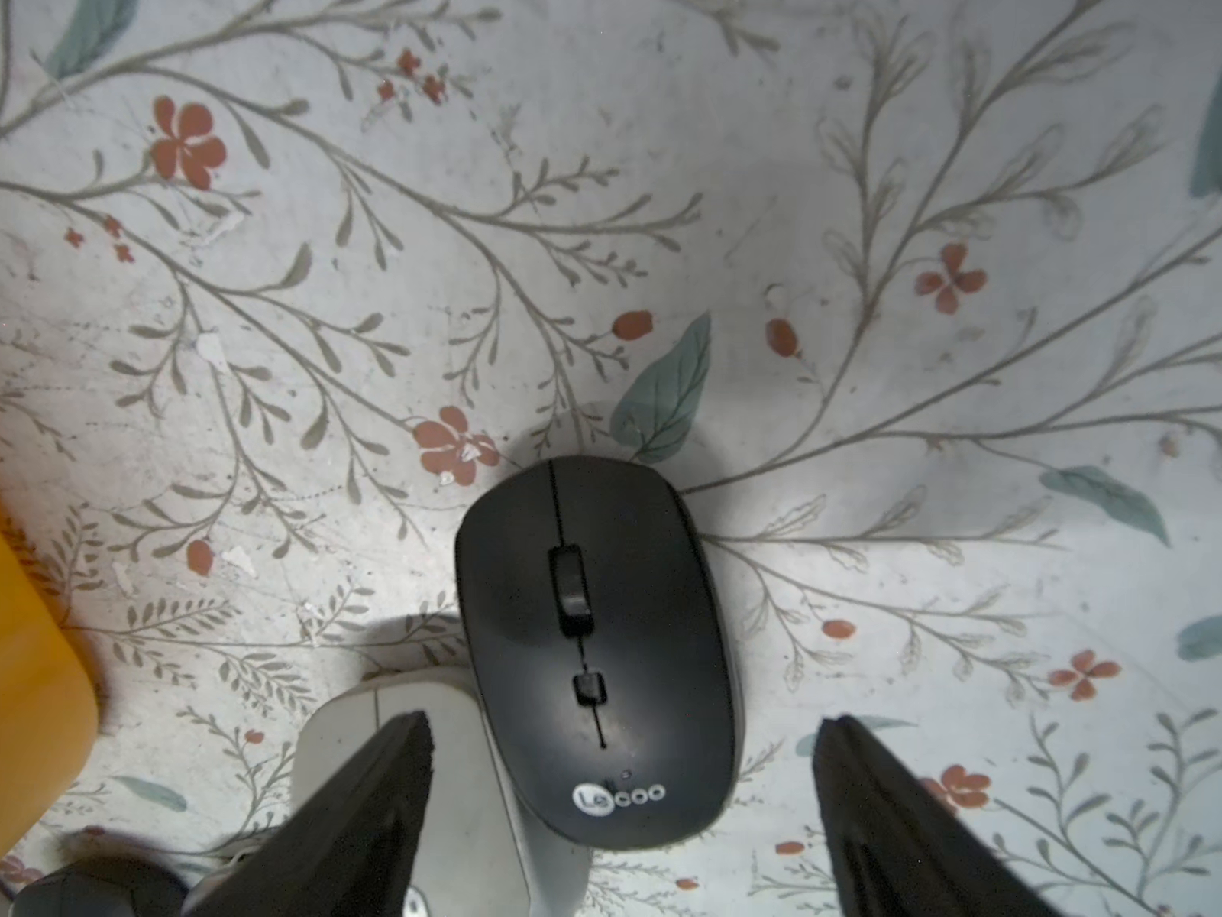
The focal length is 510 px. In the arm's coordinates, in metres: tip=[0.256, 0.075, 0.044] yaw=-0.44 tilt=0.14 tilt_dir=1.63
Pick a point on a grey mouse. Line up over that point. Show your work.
Grey mouse: pixel (465, 763)
Going straight down, the gripper lands at: (636, 672)
Gap right in the image ≈ -0.045 m
Gap up in the image ≈ -0.038 m
Image right, in the arm's axes = (cos(yaw), sin(yaw)) = (cos(-0.44), sin(-0.44)) = (0.905, -0.426)
Image up, in the arm's axes = (-sin(yaw), cos(yaw)) = (0.426, 0.905)
Move = gap right × image right + gap up × image up = -0.045 × (0.905, -0.426) + (-0.038) × (0.426, 0.905) = (-0.057, -0.015) m
Goal = tip + move = (0.256, 0.075) + (-0.057, -0.015) = (0.199, 0.060) m
Distance to move = √((-0.057)² + (-0.015)²) = 0.059 m
Lined up to begin with (within 0.02 m)? 0.059 ≥ 0.02, so no
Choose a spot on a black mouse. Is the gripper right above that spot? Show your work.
Black mouse: pixel (600, 649)
Going straight down, the gripper lands at: (636, 672)
Gap right in the image ≈ -0.008 m
Gap up in the image ≈ 0.005 m
Image right, in the arm's axes = (cos(yaw), sin(yaw)) = (cos(-0.44), sin(-0.44)) = (0.905, -0.426)
Image up, in the arm's axes = (-sin(yaw), cos(yaw)) = (0.426, 0.905)
Move = gap right × image right + gap up × image up = -0.008 × (0.905, -0.426) + 0.005 × (0.426, 0.905) = (-0.005, 0.008) m
Goal = tip + move = (0.256, 0.075) + (-0.005, 0.008) = (0.251, 0.083) m
Distance to move = √((-0.005)² + 0.008²) = 0.009 m
Lined up (within 0.02 m)? 0.009 < 0.02, so yes
